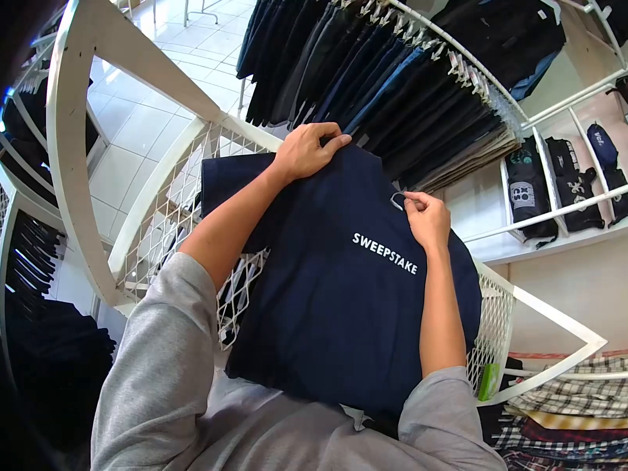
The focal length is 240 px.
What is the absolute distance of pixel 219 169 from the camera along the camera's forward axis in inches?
14.34

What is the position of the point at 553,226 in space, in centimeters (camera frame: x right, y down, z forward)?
(122.2, -4.8, 78.6)

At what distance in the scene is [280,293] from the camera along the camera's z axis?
0.353 metres

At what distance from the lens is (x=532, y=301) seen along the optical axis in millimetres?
459

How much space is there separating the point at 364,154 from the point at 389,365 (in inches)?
15.45

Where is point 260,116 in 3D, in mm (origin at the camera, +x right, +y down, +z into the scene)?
(-339, -700, 1301)

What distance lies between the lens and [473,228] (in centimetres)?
161.0

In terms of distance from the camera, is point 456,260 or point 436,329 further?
point 456,260

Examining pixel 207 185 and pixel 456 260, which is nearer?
pixel 207 185

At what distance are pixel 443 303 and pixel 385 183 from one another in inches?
9.93

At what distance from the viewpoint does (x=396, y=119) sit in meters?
1.087

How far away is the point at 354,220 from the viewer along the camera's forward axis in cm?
41.5

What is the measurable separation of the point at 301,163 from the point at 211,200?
0.157 meters

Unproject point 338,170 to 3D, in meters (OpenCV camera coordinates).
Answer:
(0.040, -0.113, 0.408)

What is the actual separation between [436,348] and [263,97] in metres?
1.320

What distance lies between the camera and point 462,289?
1.455 ft

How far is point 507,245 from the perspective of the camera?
119.5 centimetres

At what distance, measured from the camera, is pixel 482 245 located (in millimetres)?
1372

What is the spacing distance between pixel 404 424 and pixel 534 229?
1.218 m

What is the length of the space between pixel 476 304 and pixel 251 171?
573 mm
